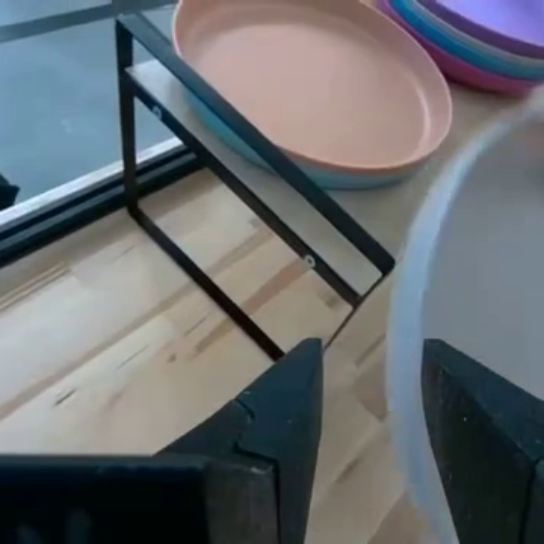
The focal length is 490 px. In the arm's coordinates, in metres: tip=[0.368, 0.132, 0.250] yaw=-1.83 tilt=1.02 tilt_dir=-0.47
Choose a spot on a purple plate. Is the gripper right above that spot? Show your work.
Purple plate: pixel (540, 29)
Where the gripper would land: (219, 538)
Error right in the picture ≈ 0.196 m
Error up in the picture ≈ 0.377 m
Picture right, in the arm's axes = (cos(yaw), sin(yaw)) = (cos(-1.83), sin(-1.83)) = (-0.256, -0.967)
Picture up, in the arm's axes = (-sin(yaw), cos(yaw)) = (0.967, -0.256)
Move = error right · picture right + error up · picture up = 0.196 · (-0.256, -0.967) + 0.377 · (0.967, -0.256) = (0.314, -0.286) m
Goal = tip + move = (0.368, 0.132) + (0.314, -0.286) = (0.682, -0.154) m
Distance to move = √(0.314² + (-0.286)²) = 0.425 m
Lined up (within 0.02 m)? 0.425 ≥ 0.02, so no
